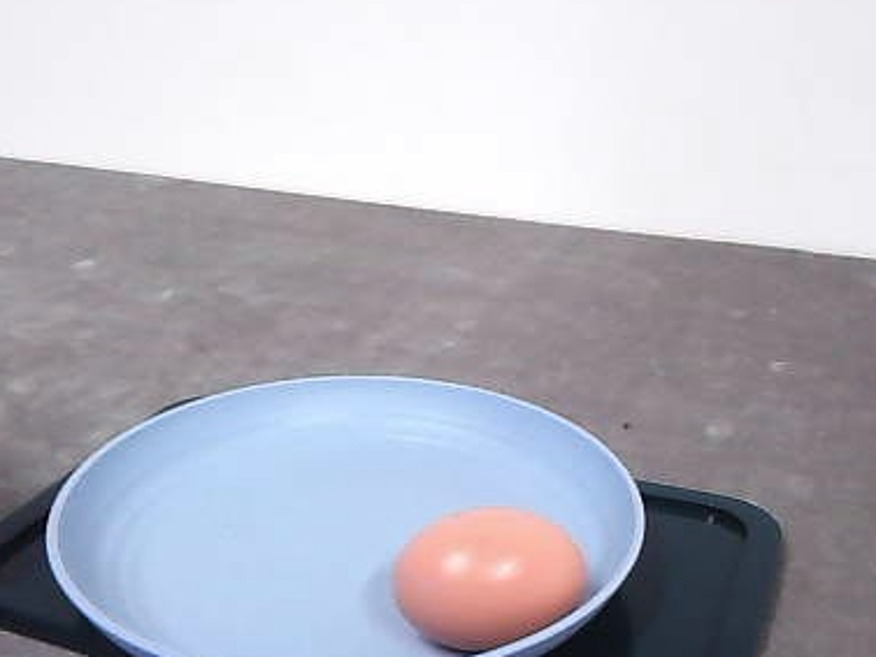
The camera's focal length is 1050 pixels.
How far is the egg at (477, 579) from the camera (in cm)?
31.8
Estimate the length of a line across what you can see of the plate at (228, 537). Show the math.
Real size ≈ 18.7 cm
Edges: (47, 542), (640, 542)
Size in pixels = 640 - 47 = 593 px
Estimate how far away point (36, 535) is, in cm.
38.6
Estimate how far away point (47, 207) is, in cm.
76.5
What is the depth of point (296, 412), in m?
0.434
